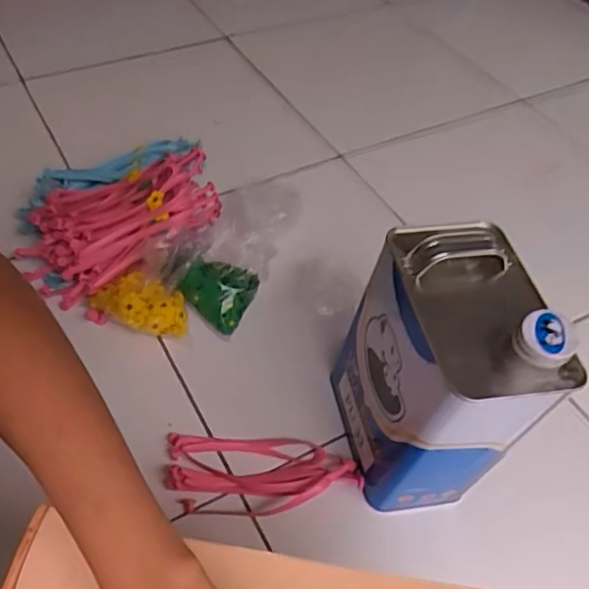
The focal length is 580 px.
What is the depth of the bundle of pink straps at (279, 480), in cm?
59.7
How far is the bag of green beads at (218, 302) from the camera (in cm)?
73.1
